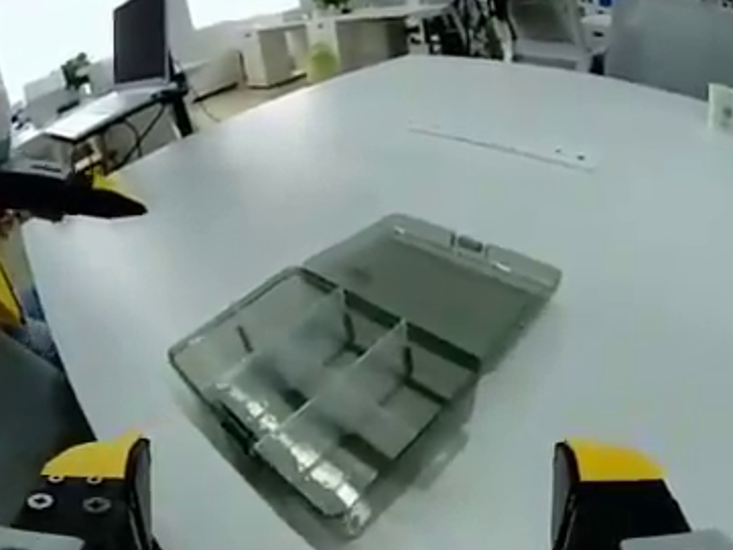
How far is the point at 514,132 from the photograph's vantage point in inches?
23.76

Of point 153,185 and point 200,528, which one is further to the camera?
point 153,185

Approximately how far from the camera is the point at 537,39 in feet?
6.105

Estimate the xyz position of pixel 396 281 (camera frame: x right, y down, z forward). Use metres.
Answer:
(0.024, 0.005, 0.331)

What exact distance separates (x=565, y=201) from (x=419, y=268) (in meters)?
0.211

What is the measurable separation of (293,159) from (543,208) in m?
0.370

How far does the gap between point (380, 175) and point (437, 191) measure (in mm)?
86

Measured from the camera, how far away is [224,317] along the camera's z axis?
0.285m

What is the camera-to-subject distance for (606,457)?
0.091m

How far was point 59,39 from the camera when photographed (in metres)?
2.876

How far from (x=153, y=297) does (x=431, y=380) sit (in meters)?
0.282

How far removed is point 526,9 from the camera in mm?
1746

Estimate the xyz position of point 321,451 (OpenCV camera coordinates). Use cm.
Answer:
(-2.6, 10.7, 24.3)

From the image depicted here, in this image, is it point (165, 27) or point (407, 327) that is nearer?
point (407, 327)

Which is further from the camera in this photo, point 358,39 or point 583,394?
point 358,39

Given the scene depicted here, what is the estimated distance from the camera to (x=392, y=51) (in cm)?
429.9

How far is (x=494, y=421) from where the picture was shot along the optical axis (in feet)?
0.797
